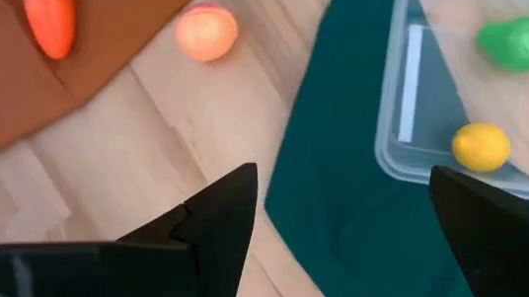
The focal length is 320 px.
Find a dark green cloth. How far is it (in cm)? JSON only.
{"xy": [342, 171], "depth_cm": 31.0}
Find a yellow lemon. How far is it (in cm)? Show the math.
Position in the image: (481, 146)
Edge pixels: (452, 148), (509, 148)
Span in the image = 509 - 452 = 57 px
Real span: about 4.6 cm
Depth = focal length * real span / span in the image = 320 * 4.6 / 57 = 25.8 cm
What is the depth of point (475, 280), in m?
0.086
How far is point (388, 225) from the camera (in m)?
0.308
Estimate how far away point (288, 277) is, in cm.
31.9
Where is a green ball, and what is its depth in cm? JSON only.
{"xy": [518, 42], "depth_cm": 26.7}
